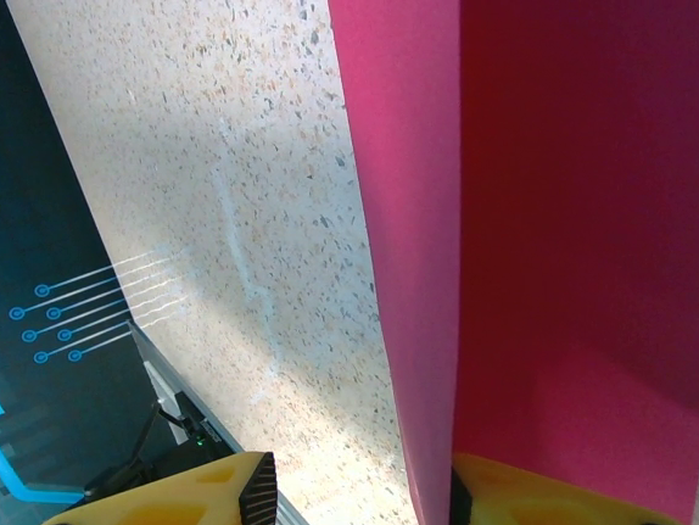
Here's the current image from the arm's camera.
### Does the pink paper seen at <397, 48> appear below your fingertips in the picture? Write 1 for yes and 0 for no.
0

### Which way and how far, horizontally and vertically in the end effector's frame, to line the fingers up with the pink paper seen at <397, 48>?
0.4 in to the right, 3.0 in up

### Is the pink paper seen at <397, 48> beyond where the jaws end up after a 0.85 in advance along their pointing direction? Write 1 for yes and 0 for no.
1

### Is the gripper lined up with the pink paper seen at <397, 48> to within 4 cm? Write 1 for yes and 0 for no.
0

